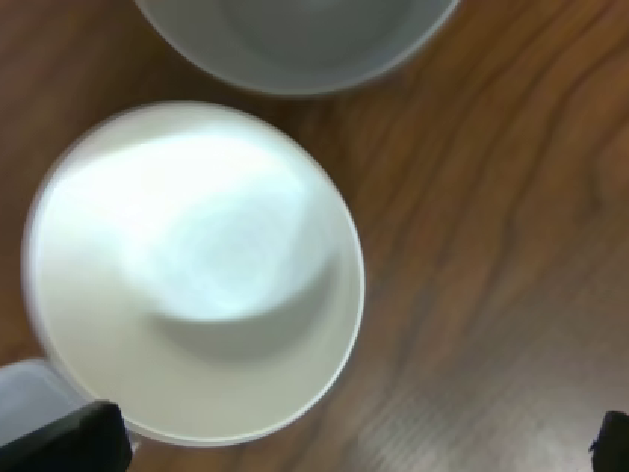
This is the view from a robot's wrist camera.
Gripper-view vertical move to the white cup located at (286,46): up
fingertip plane to the white cup located at (286,46): 14.4cm
left/right shift for the white cup located at (286,46): 2.8cm to the left
